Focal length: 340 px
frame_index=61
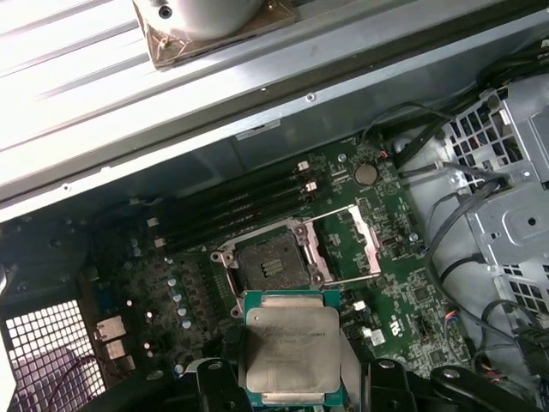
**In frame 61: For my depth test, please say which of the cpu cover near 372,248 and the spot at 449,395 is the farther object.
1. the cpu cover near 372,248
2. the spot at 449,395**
1

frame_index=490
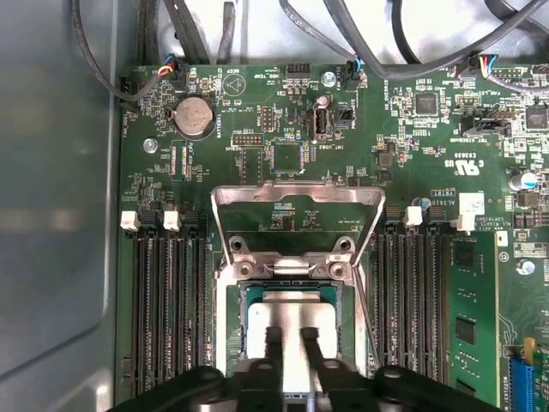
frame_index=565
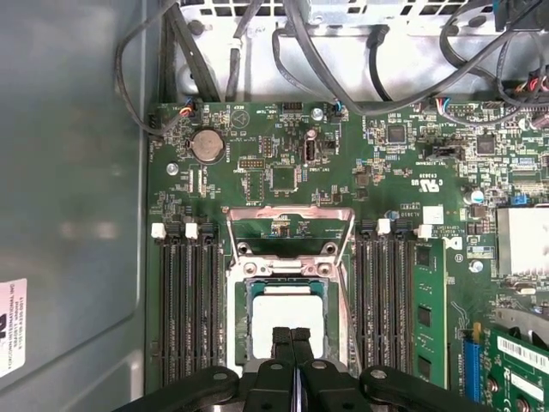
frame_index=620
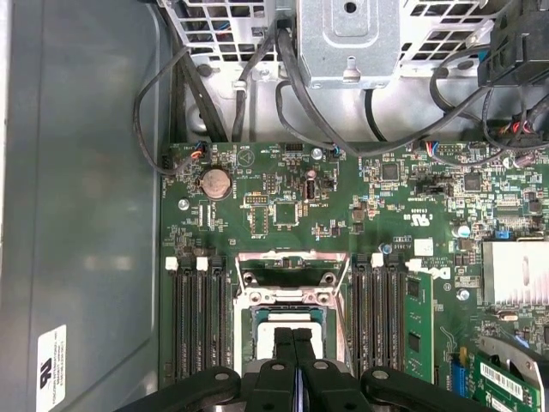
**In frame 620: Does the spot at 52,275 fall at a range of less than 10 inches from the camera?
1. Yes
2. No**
1

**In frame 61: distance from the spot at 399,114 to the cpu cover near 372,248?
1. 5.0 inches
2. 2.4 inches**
1

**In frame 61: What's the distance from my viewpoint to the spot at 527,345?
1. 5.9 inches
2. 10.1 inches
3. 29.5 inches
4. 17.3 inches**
2

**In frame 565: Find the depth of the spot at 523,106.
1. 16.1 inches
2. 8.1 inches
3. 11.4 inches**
2

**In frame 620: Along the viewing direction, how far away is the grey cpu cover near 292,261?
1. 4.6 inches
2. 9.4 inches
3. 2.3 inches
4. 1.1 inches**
2

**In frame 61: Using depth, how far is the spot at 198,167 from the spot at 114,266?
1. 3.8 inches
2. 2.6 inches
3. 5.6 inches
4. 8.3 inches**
3

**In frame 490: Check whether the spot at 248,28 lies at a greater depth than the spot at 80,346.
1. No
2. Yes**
2

